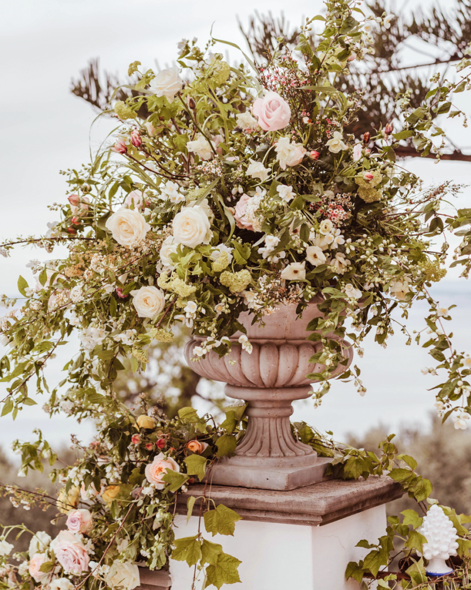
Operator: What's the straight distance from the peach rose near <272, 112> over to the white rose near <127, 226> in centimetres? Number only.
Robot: 40
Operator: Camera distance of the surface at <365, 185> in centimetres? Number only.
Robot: 189
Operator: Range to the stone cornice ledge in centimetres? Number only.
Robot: 189
